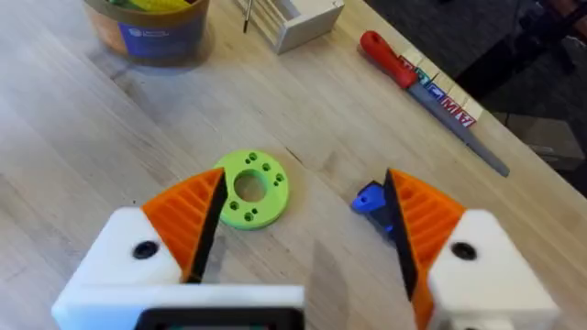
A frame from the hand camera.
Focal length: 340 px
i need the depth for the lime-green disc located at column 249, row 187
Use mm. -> 378 millimetres
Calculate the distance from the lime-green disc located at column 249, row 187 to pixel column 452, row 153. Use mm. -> 312 millimetres
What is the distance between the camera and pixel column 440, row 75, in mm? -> 516 millimetres
